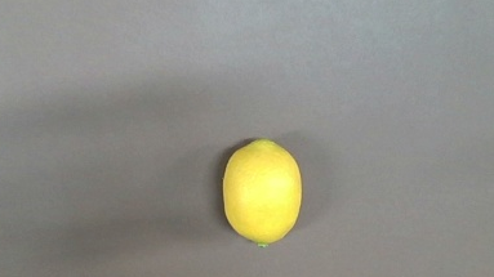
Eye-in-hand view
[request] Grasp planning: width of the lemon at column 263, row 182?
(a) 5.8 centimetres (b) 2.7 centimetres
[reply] (a)
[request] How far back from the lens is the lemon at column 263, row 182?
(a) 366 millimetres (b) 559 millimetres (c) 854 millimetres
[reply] (a)
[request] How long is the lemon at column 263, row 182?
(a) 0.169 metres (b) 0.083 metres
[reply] (b)
